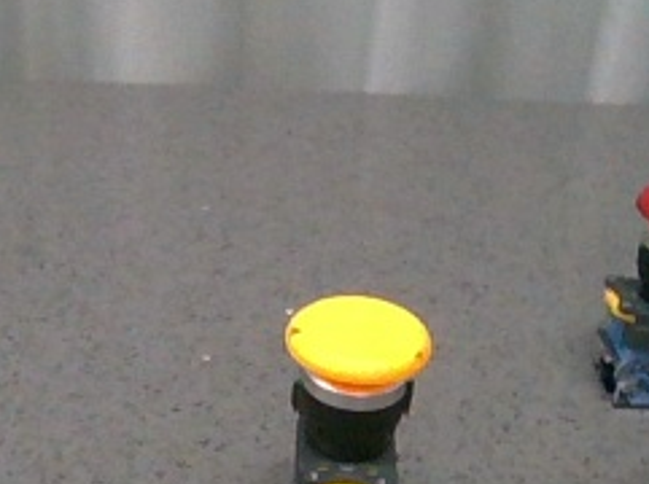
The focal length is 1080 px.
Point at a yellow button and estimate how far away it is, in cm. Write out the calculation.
Position in the image: (351, 340)
Opposite edges: (286, 342), (432, 342)
Apparent span = 432 - 286 = 146 px
Actual span ~ 3.8 cm
Distance = focal length * actual span / apparent span = 1080 * 3.8 / 146 = 28.1 cm
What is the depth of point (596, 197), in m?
0.55
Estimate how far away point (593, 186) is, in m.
0.56
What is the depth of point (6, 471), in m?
0.35
